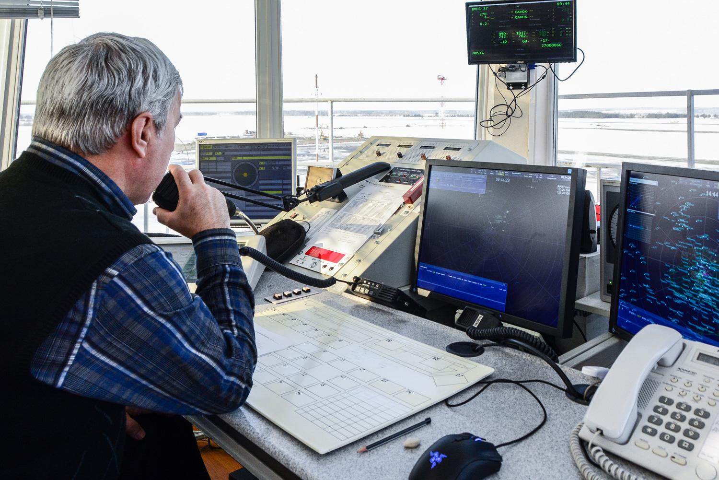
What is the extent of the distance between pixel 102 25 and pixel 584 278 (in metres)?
2.57

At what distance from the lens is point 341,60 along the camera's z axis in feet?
15.4

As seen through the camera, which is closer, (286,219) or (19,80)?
(286,219)

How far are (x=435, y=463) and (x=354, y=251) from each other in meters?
1.00

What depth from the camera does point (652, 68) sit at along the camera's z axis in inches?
153

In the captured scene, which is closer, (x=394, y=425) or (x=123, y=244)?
(x=123, y=244)

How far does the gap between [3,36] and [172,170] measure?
2.21 metres

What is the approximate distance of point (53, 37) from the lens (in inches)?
107

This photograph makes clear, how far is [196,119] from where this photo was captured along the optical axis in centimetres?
353

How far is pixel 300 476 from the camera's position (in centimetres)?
83

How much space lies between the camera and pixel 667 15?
148 inches

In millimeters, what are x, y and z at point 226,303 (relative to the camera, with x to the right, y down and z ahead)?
(-228, 108, 993)

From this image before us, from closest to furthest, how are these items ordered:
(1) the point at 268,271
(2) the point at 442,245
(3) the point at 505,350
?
(3) the point at 505,350 < (2) the point at 442,245 < (1) the point at 268,271

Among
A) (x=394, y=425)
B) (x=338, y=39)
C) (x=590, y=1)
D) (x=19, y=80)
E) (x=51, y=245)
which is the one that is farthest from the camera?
(x=338, y=39)

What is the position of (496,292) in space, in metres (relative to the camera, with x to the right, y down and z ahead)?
(0.32, 0.12, 1.35)

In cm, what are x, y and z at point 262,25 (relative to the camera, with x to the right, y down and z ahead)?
(-51, -112, 303)

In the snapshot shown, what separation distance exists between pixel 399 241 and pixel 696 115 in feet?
9.60

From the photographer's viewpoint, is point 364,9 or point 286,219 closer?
point 286,219

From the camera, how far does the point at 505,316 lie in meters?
1.33

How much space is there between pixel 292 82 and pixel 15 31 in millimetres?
1343

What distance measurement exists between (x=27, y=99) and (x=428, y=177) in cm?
226

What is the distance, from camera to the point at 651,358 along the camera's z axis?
83cm

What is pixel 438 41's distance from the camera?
4578 mm
